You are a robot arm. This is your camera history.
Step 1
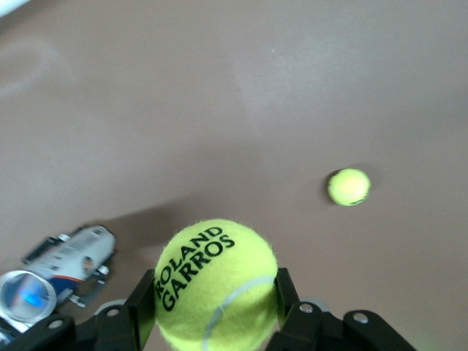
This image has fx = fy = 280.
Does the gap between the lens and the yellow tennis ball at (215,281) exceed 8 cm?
yes
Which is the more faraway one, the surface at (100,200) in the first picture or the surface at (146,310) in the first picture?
the surface at (100,200) in the first picture
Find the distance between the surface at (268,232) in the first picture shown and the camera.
57.0 cm
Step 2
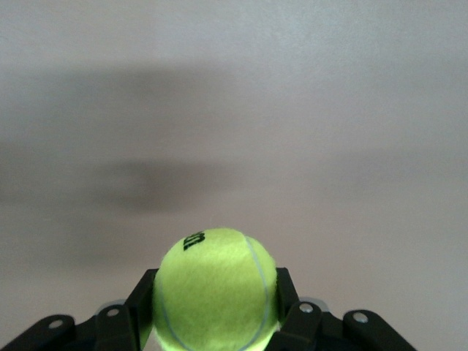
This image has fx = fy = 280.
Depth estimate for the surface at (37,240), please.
35.7 cm
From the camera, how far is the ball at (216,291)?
12.3 cm
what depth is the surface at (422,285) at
43.1 cm
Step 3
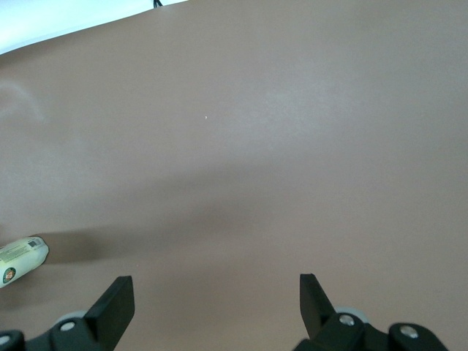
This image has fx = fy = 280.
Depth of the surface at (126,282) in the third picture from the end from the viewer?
60.4 cm
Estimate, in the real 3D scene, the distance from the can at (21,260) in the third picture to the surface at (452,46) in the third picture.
97.7 cm
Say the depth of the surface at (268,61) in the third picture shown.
58.5 cm
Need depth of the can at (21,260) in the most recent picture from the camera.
57.0 cm
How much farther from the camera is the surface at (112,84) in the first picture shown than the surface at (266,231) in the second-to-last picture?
14.5 cm
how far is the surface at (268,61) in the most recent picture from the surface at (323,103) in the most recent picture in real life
14.5 cm
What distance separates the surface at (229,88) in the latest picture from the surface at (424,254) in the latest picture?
56.3 cm
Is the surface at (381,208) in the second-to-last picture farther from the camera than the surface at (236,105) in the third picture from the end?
no
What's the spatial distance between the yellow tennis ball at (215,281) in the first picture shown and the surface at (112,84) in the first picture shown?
50.4 cm
